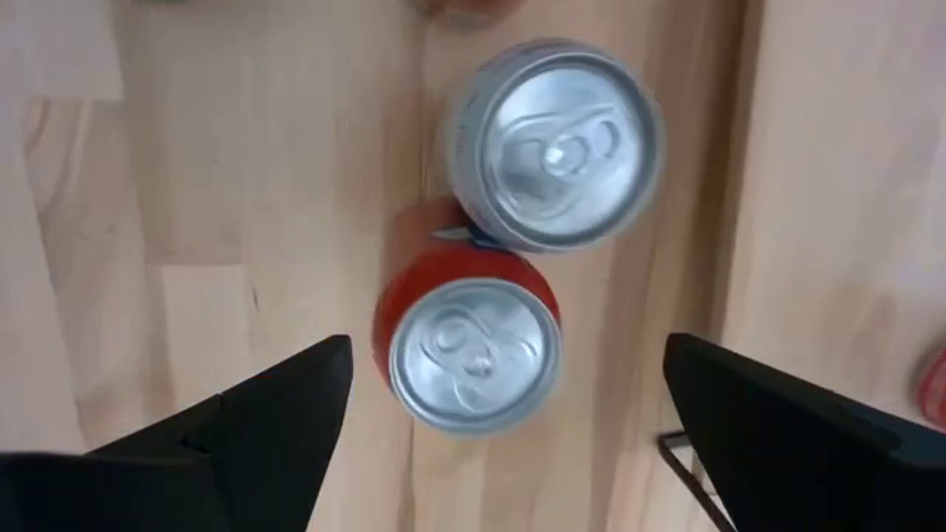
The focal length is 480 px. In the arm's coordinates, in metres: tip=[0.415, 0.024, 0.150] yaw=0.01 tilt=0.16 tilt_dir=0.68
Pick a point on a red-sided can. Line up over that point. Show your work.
Red-sided can: pixel (467, 337)
Going straight down, the gripper lands at: (490, 298)
Error right in the picture: about -0.007 m
Error up in the picture: about -0.012 m
Picture right, in the arm's axes = (cos(yaw), sin(yaw)) = (cos(0.01), sin(0.01)) = (1.000, 0.010)
Picture up, in the arm's axes = (-sin(yaw), cos(yaw)) = (-0.010, 1.000)
Move = error right * picture right + error up * picture up = -0.007 * (1.000, 0.010) + (-0.012) * (-0.010, 1.000) = (-0.007, -0.012) m
Goal = tip + move = (0.415, 0.024) + (-0.007, -0.012) = (0.408, 0.012) m
Length of the move = sqrt((-0.007)^2 + (-0.012)^2) = 0.014 m
Lined up before moving (within 0.02 m)? 0.014 < 0.02, so yes
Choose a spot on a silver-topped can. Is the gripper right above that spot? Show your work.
Silver-topped can: pixel (553, 126)
Going straight down, the gripper lands at: (490, 298)
Error right in the picture: about 0.016 m
Error up in the picture: about 0.050 m
Picture right, in the arm's axes = (cos(yaw), sin(yaw)) = (cos(0.01), sin(0.01)) = (1.000, 0.010)
Picture up, in the arm's axes = (-sin(yaw), cos(yaw)) = (-0.010, 1.000)
Move = error right * picture right + error up * picture up = 0.016 * (1.000, 0.010) + 0.050 * (-0.010, 1.000) = (0.015, 0.050) m
Goal = tip + move = (0.415, 0.024) + (0.015, 0.050) = (0.430, 0.074) m
Length of the move = sqrt(0.015^2 + 0.050^2) = 0.052 m
Lined up (within 0.02 m)? 0.052 >= 0.02, so no
